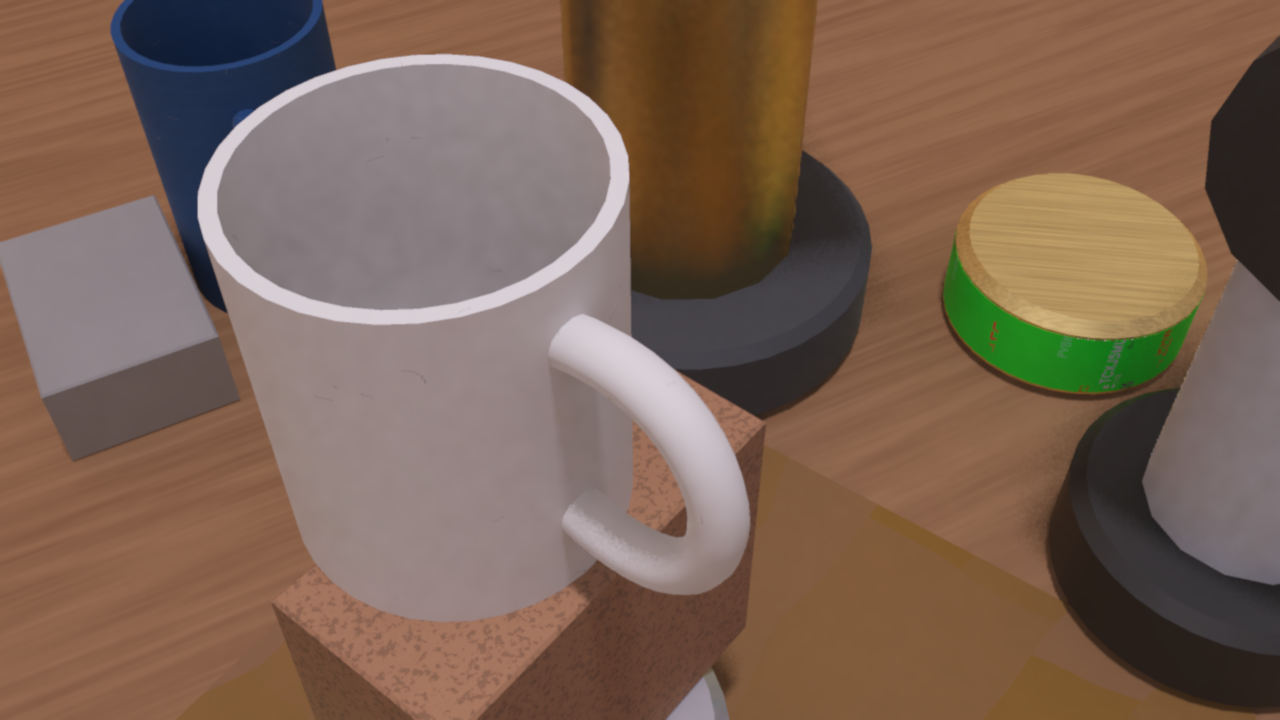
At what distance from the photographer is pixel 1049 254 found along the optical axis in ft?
1.456

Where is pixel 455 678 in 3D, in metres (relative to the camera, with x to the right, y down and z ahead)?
(-0.034, 0.059, 0.238)

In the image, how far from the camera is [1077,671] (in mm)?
372

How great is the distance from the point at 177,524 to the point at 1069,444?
0.291m

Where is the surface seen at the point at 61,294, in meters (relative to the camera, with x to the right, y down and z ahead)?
(-0.195, -0.022, 0.436)

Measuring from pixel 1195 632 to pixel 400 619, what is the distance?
0.714 ft

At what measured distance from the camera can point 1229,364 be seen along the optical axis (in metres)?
0.319

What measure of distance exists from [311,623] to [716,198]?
20.0cm

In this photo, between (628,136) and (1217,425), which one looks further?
(628,136)

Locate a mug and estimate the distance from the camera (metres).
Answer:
[471,395], 0.202 metres

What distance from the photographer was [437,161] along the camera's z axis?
0.823 feet

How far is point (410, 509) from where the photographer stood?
221mm

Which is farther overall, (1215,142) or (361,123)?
(1215,142)

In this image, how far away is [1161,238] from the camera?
449 mm

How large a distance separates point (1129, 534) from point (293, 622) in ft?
0.763

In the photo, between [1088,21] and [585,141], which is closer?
[585,141]

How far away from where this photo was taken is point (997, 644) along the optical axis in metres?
0.378

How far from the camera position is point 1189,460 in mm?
344
